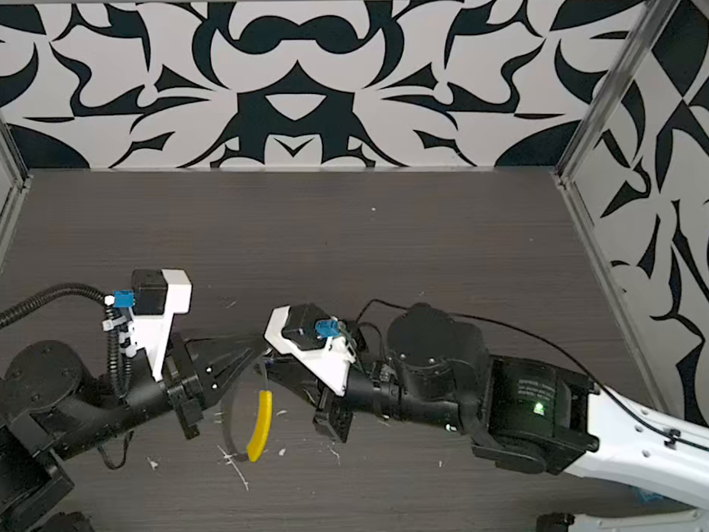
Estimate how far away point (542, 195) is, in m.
1.231
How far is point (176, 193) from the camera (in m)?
1.223
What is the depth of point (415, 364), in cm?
43.3
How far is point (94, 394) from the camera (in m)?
0.474
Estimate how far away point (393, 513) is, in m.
0.811
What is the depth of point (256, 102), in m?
1.139
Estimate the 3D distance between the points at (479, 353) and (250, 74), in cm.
78.8
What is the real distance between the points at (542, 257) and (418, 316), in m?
0.775
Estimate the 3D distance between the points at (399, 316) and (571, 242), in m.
0.849
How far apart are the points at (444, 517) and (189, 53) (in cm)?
86.1
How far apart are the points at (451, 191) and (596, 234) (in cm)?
30.3
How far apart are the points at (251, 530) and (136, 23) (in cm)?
83.1
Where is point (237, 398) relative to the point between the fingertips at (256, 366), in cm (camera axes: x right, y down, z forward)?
-2.0, 3.6, 1.2
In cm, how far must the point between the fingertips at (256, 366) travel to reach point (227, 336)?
7.2
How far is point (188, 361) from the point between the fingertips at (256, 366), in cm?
10.5
